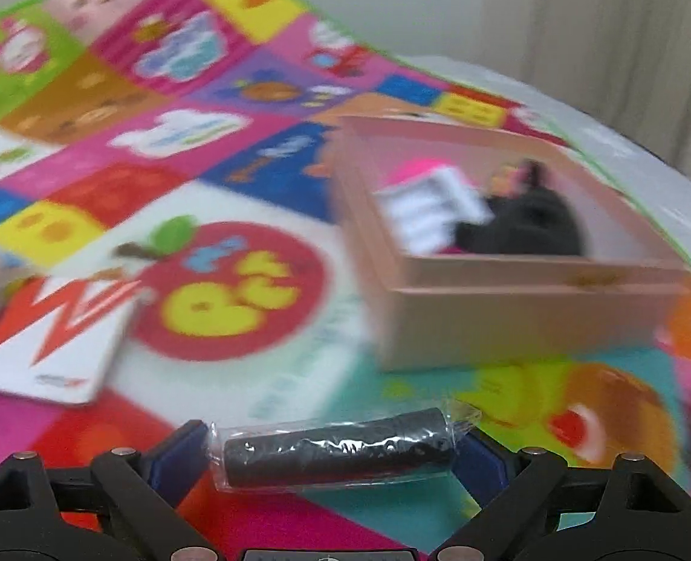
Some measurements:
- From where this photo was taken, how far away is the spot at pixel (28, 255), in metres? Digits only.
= 0.247
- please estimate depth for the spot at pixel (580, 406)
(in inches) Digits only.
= 8.2
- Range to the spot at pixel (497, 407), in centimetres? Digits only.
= 20.5
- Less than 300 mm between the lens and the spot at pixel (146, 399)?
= Yes.
